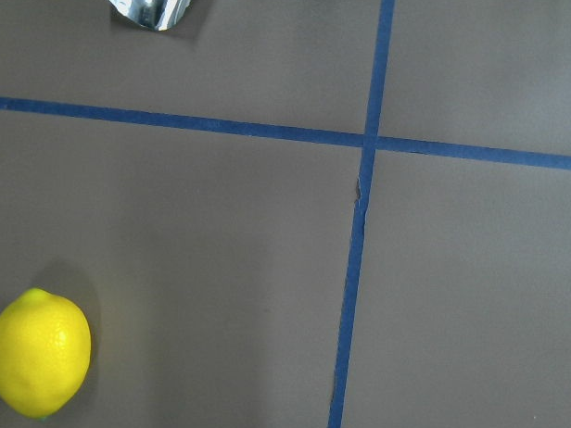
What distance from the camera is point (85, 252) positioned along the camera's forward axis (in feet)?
1.113

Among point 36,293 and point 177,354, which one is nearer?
point 36,293

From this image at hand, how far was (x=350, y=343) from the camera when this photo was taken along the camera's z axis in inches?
13.04

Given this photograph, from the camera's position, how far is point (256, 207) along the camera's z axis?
1.086 feet

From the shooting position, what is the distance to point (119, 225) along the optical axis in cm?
33.7

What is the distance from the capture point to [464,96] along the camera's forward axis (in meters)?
0.320

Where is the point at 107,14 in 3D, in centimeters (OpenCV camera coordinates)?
(-13.7, -15.5, 33.1)

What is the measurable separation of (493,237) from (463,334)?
0.077 metres

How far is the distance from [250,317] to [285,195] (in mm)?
98

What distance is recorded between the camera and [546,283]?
0.323 m

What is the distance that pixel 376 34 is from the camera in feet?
1.056

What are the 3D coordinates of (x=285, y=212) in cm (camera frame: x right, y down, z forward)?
(0.0, -0.1, 33.0)

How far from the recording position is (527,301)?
32.4 centimetres

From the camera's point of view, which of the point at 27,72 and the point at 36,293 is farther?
the point at 27,72

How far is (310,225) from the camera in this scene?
1.081ft

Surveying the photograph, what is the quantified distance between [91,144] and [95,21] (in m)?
0.095

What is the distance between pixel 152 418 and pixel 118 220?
16.0 centimetres

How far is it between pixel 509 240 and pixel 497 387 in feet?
0.371

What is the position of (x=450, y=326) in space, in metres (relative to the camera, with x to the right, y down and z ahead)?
(0.126, 0.086, 0.327)

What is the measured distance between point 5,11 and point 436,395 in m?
0.450

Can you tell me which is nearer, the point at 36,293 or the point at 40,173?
the point at 36,293
